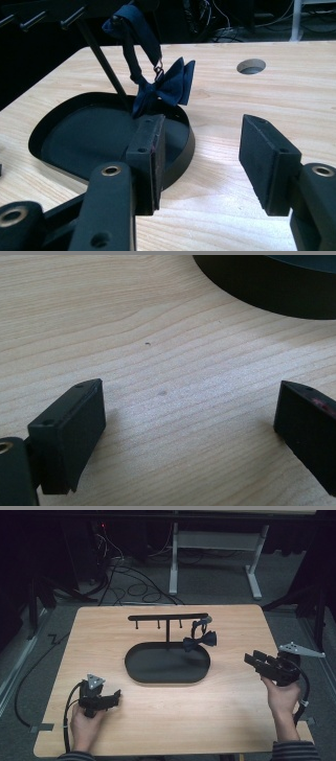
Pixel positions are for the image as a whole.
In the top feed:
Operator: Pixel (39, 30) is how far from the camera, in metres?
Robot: 1.076 m
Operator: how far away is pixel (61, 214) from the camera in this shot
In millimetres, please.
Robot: 67 mm
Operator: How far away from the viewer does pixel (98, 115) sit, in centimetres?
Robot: 43.0 cm
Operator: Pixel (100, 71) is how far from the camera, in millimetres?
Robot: 567 mm
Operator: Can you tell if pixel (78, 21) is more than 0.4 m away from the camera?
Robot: nope
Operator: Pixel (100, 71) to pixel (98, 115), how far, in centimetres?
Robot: 18.2 cm
